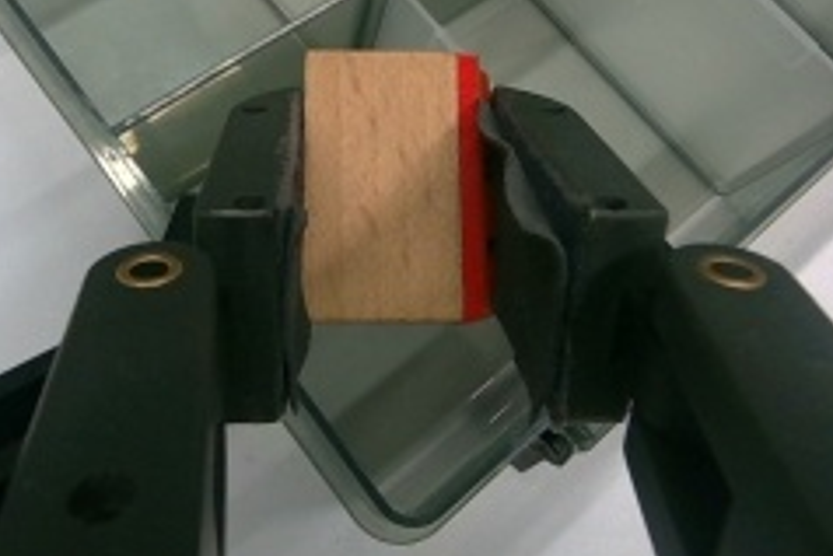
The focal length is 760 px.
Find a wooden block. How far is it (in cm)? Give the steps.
Pixel: (390, 141)
Opposite edges: (393, 54), (393, 319)
Apparent span = 319 - 54 = 265 px
Physical span ≈ 3.2 cm
Depth = focal length · physical span / apparent span = 760 · 3.2 / 265 = 9.2 cm
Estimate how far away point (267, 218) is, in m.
0.07
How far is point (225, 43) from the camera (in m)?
0.15
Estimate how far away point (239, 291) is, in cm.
7.1
